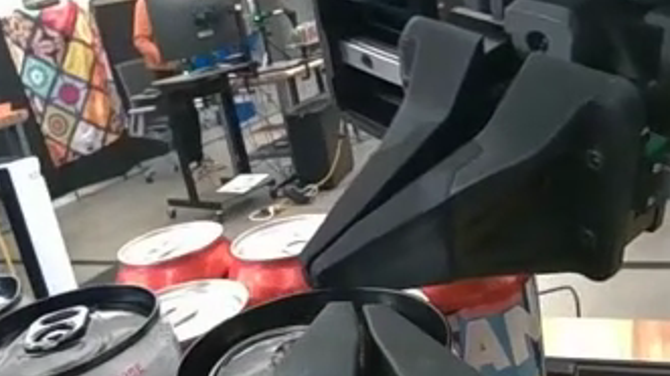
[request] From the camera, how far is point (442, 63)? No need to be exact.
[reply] 0.18 m.
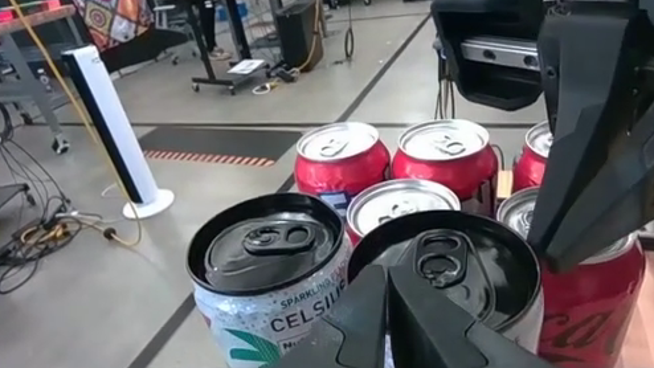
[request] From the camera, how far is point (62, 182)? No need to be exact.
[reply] 3.05 m.
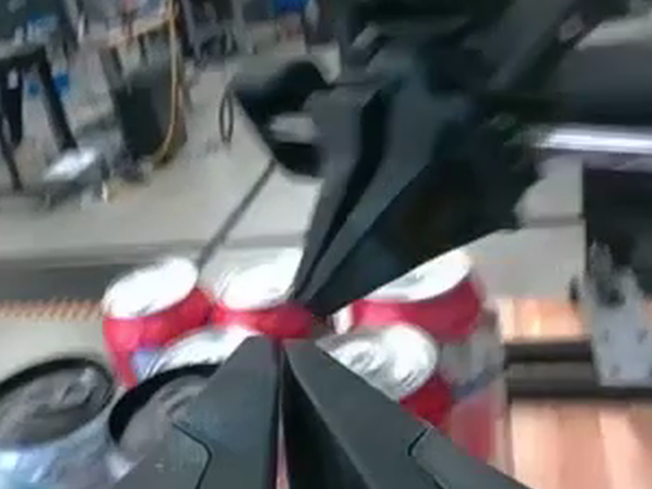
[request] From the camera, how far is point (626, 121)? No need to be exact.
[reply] 0.23 m.
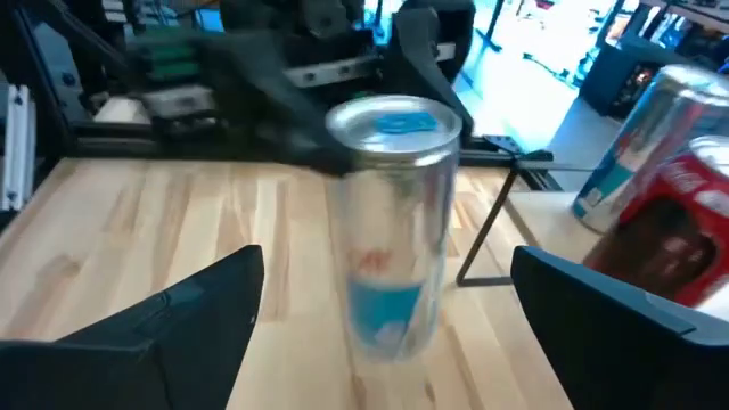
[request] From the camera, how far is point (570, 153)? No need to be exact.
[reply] 2.54 m.
